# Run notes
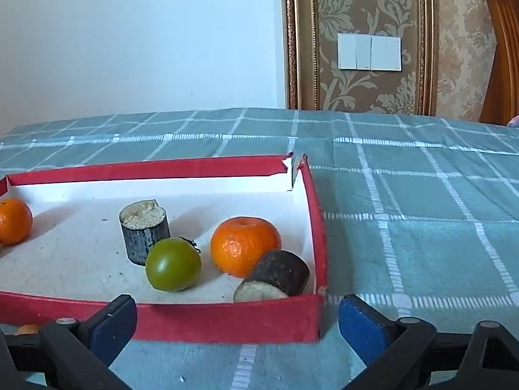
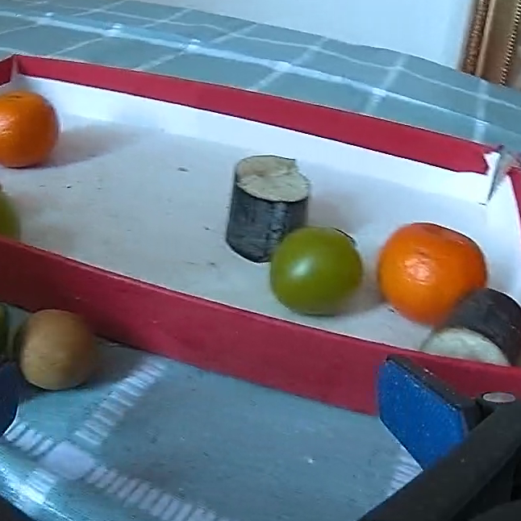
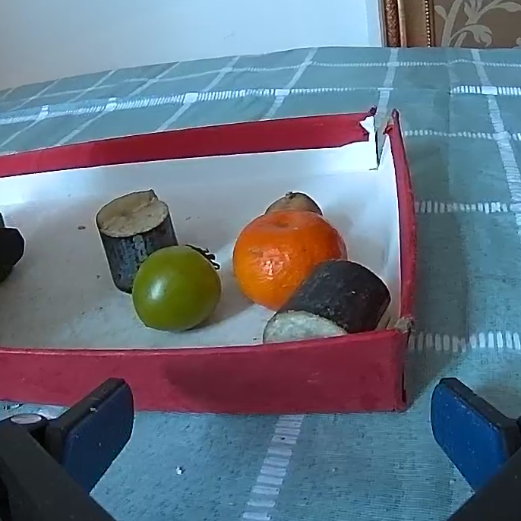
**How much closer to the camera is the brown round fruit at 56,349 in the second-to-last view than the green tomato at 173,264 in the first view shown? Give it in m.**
0.040

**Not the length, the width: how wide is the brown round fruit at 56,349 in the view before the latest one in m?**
0.026

